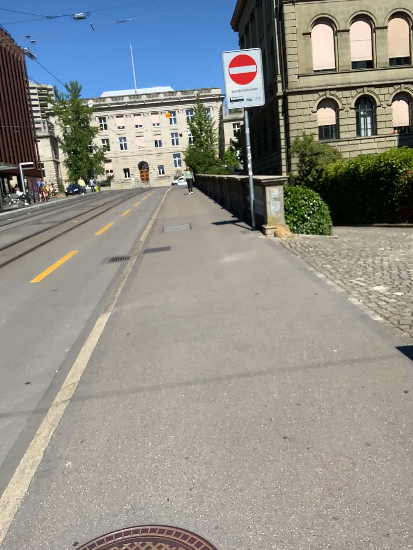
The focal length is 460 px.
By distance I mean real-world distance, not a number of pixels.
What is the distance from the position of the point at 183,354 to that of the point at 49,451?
50.3 inches

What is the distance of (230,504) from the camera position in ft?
6.31

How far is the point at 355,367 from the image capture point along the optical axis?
3039 mm

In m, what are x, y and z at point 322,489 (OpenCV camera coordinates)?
(0.48, 0.91, 1.94)

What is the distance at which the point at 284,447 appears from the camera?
2.26 metres

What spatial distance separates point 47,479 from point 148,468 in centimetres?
50

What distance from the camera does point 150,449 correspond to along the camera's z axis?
2375 millimetres

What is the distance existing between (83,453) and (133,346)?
143 centimetres

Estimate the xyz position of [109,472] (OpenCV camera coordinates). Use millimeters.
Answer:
(-472, 965, 2229)

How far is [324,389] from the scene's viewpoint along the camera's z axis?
277cm

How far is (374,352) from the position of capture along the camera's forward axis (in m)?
3.23

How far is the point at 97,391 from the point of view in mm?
3080

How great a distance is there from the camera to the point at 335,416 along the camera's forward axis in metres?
2.46

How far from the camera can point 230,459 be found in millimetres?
2211

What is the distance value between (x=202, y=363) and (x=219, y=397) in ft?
1.78

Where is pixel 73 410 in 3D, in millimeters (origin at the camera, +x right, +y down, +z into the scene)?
(-835, 853, 2867)
